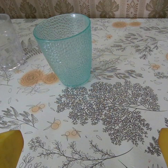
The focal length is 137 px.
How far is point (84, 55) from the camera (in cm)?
18.6
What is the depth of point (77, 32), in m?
0.215
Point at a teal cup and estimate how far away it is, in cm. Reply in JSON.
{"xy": [65, 49], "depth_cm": 16.4}
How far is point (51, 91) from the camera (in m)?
0.236
